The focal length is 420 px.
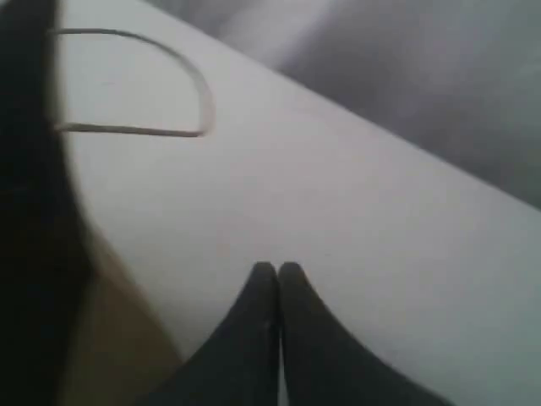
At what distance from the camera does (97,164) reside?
1.535 ft

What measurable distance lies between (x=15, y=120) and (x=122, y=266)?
0.705 feet

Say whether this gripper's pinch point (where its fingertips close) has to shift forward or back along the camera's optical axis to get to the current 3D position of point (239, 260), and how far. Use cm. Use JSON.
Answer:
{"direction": "forward", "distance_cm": 32.1}

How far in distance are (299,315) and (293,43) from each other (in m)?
0.60

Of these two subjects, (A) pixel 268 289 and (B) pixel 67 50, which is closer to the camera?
(A) pixel 268 289

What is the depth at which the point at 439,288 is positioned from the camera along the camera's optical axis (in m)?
0.46

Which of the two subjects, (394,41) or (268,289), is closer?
(268,289)

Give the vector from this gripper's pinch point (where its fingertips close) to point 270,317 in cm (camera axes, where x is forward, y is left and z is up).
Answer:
(-3.1, 0.1, 0.6)

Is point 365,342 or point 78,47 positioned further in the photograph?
point 78,47

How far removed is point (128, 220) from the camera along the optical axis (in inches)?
17.43

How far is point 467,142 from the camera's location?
607 millimetres

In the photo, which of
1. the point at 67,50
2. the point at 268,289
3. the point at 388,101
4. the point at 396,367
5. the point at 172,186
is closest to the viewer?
the point at 268,289

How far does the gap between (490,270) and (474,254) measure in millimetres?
24

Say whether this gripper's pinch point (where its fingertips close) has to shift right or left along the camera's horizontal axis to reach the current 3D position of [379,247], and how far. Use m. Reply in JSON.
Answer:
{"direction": "right", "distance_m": 0.122}

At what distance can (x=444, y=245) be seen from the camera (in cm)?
48.3

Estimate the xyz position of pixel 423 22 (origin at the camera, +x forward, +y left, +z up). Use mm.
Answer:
(506, -185, 196)

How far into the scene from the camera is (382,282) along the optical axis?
45.2 cm

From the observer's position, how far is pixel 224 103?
0.53 meters

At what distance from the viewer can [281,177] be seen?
1.620 ft

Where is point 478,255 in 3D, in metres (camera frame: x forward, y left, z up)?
(0.483, -0.240, -0.080)

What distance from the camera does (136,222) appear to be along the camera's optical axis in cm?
44.3

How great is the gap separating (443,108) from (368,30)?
154 mm

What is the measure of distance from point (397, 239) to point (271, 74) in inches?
10.64

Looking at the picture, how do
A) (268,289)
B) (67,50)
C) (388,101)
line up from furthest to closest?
(388,101)
(67,50)
(268,289)

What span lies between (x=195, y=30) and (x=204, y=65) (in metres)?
0.07

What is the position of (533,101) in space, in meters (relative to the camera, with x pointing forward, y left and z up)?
(0.515, -0.324, 0.103)

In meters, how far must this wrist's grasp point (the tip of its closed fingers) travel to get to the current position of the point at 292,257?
0.33
